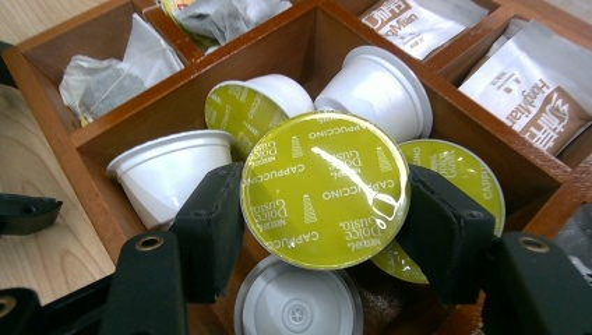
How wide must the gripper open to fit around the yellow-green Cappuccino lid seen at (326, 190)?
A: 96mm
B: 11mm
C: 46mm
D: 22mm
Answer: C
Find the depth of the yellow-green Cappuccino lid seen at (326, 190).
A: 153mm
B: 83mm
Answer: B
